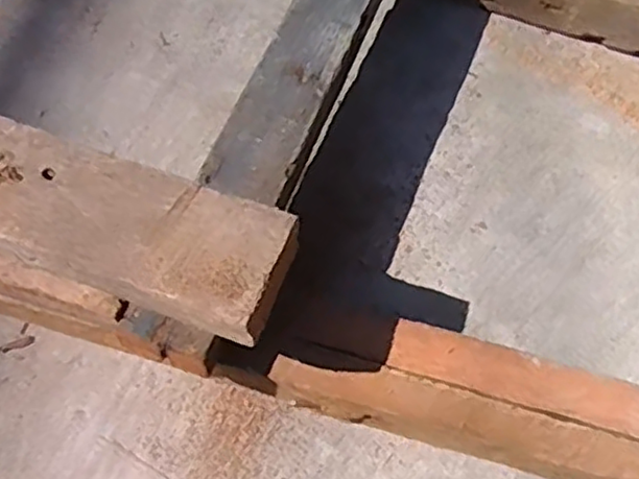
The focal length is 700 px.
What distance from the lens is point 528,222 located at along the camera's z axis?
0.608 meters

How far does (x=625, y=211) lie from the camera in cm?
62.1

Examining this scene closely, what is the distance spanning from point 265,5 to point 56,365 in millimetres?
427

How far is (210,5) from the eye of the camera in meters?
0.730

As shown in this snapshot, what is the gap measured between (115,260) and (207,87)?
30.1 centimetres

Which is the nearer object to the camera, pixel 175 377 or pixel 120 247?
pixel 120 247

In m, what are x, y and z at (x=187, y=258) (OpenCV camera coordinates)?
(-0.079, 0.011, 0.421)

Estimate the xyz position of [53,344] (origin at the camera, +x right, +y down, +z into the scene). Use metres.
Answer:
(-0.200, 0.079, 0.528)

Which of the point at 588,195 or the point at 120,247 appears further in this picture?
the point at 588,195

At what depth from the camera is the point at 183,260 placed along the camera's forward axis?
1.380 feet

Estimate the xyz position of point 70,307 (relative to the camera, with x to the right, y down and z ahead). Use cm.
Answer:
(-16.4, 4.5, 46.2)

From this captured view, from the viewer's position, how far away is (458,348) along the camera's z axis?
493 millimetres

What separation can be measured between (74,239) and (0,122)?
3.93 inches

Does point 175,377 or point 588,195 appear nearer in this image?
point 175,377

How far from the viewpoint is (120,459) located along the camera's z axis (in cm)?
48.9

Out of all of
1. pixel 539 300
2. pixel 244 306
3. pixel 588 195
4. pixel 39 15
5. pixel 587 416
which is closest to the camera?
pixel 244 306

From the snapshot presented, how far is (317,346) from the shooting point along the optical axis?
487 millimetres

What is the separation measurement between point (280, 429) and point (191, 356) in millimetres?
105

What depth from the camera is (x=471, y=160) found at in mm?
641

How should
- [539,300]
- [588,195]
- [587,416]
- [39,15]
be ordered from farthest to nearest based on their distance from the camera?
[39,15] → [588,195] → [539,300] → [587,416]

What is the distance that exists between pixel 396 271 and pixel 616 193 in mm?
224

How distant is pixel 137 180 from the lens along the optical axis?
0.447 meters

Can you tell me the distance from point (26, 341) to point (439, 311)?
0.317 metres
